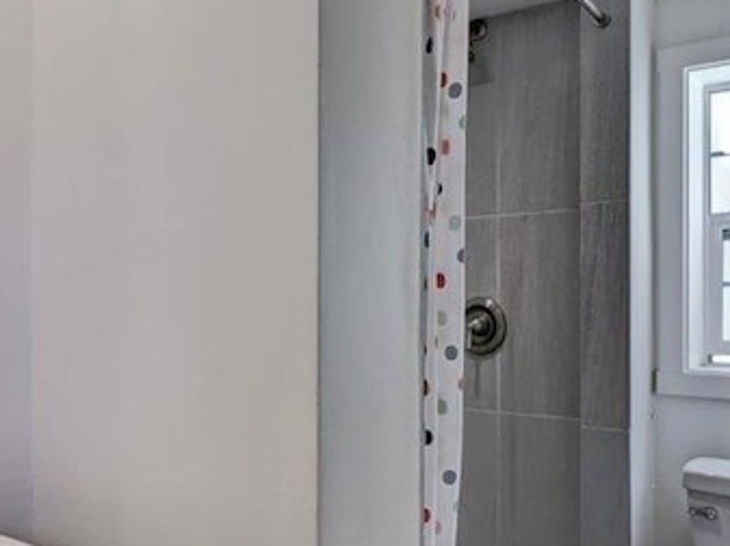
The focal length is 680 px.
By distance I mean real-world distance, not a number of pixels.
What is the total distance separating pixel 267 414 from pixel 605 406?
1398 mm

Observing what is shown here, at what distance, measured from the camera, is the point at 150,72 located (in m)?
1.10

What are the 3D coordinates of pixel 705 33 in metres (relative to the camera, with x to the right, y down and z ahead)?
(1.05, -0.73, 2.13)

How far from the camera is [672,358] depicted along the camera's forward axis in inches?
82.2

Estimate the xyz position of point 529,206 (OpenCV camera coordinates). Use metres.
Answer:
(0.54, -0.21, 2.23)

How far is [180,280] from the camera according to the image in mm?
1032

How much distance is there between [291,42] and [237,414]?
507 mm

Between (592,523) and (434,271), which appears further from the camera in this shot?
(592,523)

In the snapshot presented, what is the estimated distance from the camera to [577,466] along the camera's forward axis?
2056 millimetres

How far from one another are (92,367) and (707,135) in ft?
6.41

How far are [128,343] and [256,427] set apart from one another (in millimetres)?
306

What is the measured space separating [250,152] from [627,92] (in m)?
1.47

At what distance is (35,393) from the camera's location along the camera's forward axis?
1259 mm

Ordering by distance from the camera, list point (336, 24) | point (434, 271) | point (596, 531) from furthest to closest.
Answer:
point (596, 531)
point (434, 271)
point (336, 24)

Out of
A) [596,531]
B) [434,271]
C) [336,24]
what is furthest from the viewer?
[596,531]

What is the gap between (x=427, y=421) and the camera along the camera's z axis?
1111mm

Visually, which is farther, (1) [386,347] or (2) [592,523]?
(2) [592,523]

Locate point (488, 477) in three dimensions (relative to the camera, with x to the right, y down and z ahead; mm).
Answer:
(416, 691, 2225)

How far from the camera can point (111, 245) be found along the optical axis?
1139 mm

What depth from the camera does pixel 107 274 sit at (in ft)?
3.76

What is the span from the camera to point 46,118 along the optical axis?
50.2 inches

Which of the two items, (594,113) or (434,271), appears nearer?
(434,271)

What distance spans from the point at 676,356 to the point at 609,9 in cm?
107
